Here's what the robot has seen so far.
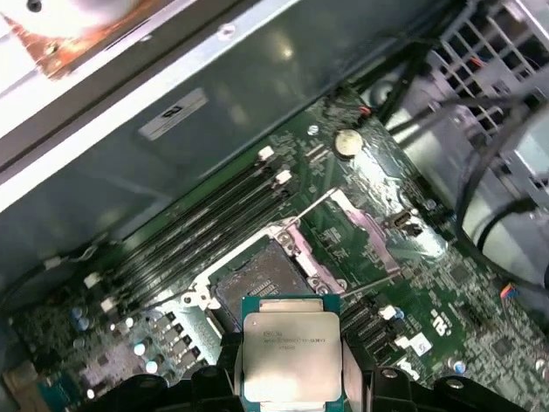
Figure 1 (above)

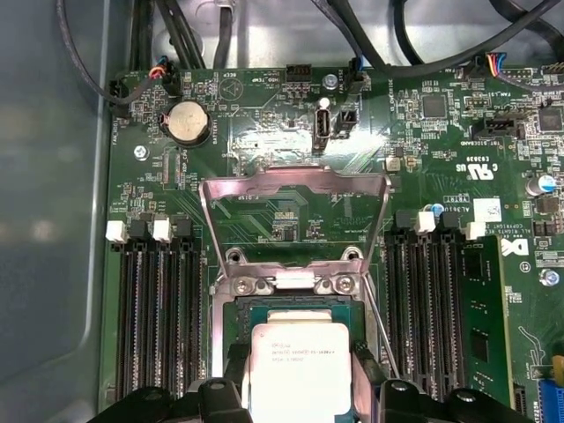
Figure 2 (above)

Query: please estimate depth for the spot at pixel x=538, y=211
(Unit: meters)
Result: Around 0.167m.
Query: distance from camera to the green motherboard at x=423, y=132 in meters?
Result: 0.173m from the camera.
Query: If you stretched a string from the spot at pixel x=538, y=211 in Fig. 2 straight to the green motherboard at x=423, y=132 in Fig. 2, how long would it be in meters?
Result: The distance is about 0.067m.
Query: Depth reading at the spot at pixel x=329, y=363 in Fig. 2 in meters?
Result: 0.147m from the camera.
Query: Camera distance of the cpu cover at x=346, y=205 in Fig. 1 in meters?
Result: 0.252m or so.
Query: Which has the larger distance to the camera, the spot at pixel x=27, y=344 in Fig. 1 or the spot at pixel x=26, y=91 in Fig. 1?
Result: The more distant is the spot at pixel x=26, y=91 in Fig. 1.
